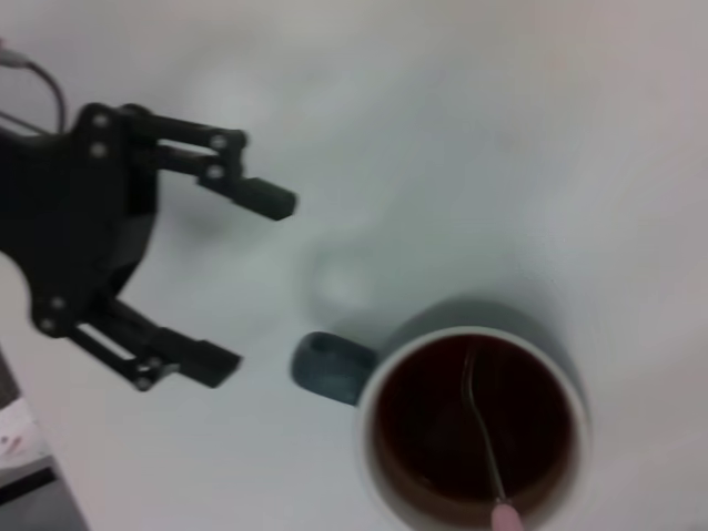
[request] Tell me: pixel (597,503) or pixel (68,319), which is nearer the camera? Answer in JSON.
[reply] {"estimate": "pixel (68,319)"}
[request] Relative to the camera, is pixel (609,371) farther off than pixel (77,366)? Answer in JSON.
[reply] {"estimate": false}
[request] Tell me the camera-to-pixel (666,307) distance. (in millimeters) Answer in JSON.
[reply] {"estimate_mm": 297}
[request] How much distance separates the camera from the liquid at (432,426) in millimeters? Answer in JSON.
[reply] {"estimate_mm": 315}
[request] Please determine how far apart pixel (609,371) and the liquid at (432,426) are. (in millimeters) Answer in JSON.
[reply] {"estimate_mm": 84}
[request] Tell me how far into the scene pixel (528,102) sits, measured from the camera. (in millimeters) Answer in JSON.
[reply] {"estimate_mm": 309}
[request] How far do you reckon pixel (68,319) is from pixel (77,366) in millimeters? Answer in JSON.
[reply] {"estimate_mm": 120}
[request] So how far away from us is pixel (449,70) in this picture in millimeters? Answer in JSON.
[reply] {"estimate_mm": 316}
